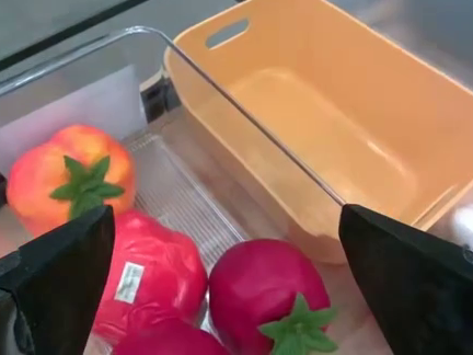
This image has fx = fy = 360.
**If a detector's box for the orange-yellow tomato at (39, 173) landed squarely on the red tomato at (156, 284), is the box displaced to the left or right of where it belongs?**
Right

**With the photo rotated by one half turn, is the red tomato at (156, 284) to the left or right of the orange-yellow tomato at (39, 173)?**
Left

**If detections are sorted by top-left-origin y in ascending order, which comes first, the red tomato at (156, 284) or the orange-yellow tomato at (39, 173)?**
The orange-yellow tomato

